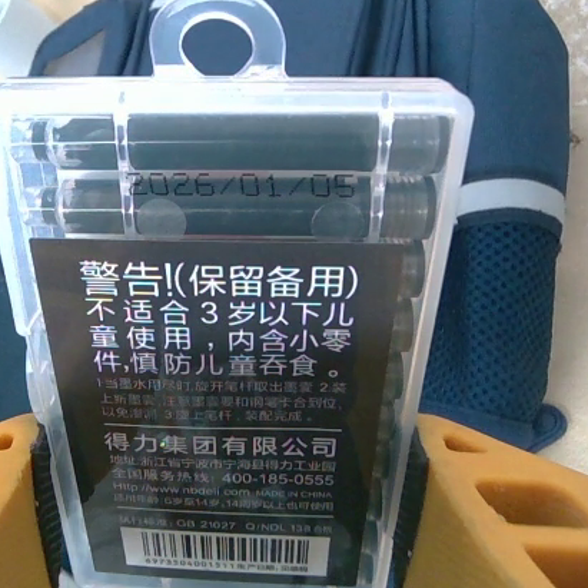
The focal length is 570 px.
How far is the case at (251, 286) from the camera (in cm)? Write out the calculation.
Actual size ≈ 5.6 cm
Endpoints: (9, 288), (439, 285)
Apparent size = √((439 − 9)² + (288 − 285)²) = 430 px
Distance from the camera = focal length × actual size ÷ apparent size = 570 × 5.6 ÷ 430 = 7.4 cm
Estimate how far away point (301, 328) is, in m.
0.07
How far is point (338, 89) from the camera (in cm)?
6.5
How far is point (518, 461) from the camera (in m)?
0.07
